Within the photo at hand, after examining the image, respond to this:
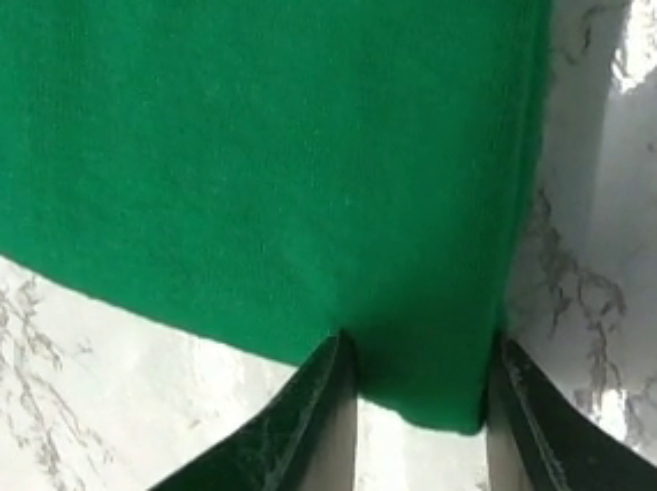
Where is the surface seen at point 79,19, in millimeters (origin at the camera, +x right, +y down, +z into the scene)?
(-42, -39, 160)

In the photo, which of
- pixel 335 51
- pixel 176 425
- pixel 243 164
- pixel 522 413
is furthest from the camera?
pixel 176 425

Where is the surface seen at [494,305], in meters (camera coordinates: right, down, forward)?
(0.026, 0.009, 0.137)

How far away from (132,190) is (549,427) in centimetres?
9.6

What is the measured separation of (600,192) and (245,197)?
59mm

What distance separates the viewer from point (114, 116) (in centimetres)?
16.4

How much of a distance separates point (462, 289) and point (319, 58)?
0.040 m

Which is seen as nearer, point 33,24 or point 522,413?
point 522,413

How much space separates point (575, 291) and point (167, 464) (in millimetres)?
142

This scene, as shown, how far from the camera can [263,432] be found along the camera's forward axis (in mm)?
105

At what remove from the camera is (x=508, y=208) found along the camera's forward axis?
0.419 ft

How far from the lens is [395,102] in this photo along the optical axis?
127 millimetres

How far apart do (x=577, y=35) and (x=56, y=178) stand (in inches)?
4.27

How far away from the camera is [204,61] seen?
0.145m

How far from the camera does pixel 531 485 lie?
0.286 ft

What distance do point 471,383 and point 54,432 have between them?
171 millimetres

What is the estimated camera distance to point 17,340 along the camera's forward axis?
26.3 centimetres

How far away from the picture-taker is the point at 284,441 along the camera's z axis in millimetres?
101

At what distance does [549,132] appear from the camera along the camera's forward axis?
0.125 metres

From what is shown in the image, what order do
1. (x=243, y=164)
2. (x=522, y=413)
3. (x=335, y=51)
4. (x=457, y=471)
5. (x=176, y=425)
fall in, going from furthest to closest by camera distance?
(x=176, y=425) → (x=457, y=471) → (x=243, y=164) → (x=335, y=51) → (x=522, y=413)

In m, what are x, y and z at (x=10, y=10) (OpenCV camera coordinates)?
(-0.057, -0.043, 0.170)

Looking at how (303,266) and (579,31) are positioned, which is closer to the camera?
(579,31)
